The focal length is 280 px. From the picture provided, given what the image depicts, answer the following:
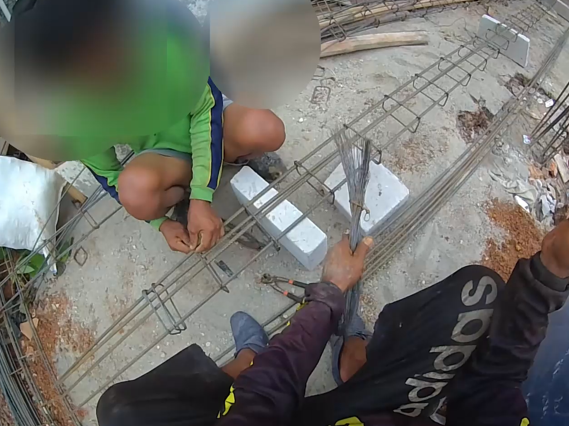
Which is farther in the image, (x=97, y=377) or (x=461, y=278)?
(x=97, y=377)

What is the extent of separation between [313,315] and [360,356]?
26.3cm

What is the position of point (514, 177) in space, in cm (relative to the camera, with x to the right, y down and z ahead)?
(96.2, -15.7, 87.2)

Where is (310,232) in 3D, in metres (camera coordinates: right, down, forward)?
(0.063, 0.049, 0.689)

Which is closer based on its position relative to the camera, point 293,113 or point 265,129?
point 265,129

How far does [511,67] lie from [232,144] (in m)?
1.745

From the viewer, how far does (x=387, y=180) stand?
0.844 meters

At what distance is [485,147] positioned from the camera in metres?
0.889

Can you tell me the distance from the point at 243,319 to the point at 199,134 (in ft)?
1.716

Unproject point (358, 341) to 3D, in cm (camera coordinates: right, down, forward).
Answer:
(17.3, 30.3, 59.4)

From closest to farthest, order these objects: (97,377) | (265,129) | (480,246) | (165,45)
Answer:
(165,45), (265,129), (480,246), (97,377)

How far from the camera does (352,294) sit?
0.501 metres

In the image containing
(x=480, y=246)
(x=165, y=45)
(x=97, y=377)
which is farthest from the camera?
(x=97, y=377)

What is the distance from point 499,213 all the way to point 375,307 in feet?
1.757

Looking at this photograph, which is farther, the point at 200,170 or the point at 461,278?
the point at 200,170

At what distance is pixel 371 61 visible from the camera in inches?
47.14

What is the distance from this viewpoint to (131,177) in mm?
534

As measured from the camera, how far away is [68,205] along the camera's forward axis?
1.152 m

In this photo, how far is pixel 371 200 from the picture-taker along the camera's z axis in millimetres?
841

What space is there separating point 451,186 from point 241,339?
83.2 cm

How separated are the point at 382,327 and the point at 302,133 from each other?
0.788 meters

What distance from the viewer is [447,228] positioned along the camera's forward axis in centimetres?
77.5

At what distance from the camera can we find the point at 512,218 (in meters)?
0.718
